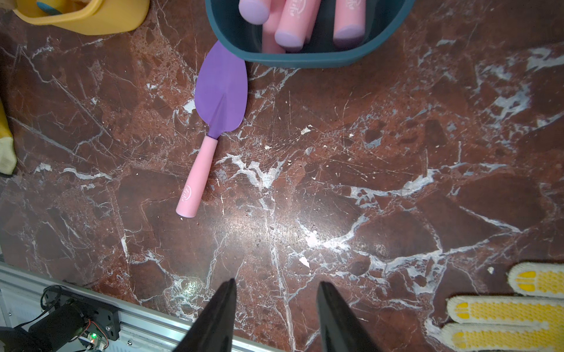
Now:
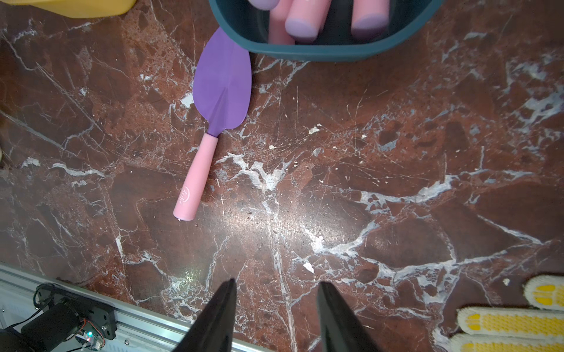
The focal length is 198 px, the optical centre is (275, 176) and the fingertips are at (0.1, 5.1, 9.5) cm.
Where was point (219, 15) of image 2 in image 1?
[216, 29]
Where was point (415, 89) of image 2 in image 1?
[396, 91]
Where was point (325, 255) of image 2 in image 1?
[319, 249]
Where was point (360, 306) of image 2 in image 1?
[354, 299]
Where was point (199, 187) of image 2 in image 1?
[200, 186]
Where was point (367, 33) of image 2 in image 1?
[348, 41]
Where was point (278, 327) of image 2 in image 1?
[276, 323]
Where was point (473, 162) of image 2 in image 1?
[451, 156]
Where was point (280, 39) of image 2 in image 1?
[271, 49]
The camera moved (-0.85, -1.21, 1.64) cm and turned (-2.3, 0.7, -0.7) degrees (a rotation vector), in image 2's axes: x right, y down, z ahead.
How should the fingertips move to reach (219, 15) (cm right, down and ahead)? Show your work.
Same point in image 1: (216, 29)
Lens distortion: small
Corrected for the turn = (216, 29) rotated by (2.3, -0.7, 0.7) degrees = (213, 15)
Shift in x = 213 - 219 = -6 px, too small to triangulate
Depth by eye ~ 15.0 cm
Right of the camera ~ -4.3 cm
Down from the camera ~ -11.4 cm
Offset = (right, down, depth) - fingertips = (-4.3, -11.4, 15.0) - (0.1, 5.1, 9.5) = (-4.4, -16.5, 5.5) cm
Between the fingers? no
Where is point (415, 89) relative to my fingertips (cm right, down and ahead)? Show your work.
Same point in image 1: (396, 91)
Lens distortion: small
Corrected for the turn = (396, 91) rotated by (2.3, -0.7, 0.7) degrees = (396, 84)
Shift in x = 396 - 415 = -19 px
Pixels from centre = 396 - 275 = 121 px
Depth = (focal length * move right - pixels from centre * move ahead) / shift = (198 * (-0.85) - 121 * 1.64) / (-19) = (-168.3 - 198.44) / (-19) = -366.74 / (-19) = 19.3 cm
Right of the camera ~ 13.7 cm
Down from the camera ~ -7.9 cm
Offset = (right, down, depth) - fingertips = (13.7, -7.9, 19.3) - (0.1, 5.1, 9.5) = (13.6, -13.0, 9.8) cm
Between the fingers? no
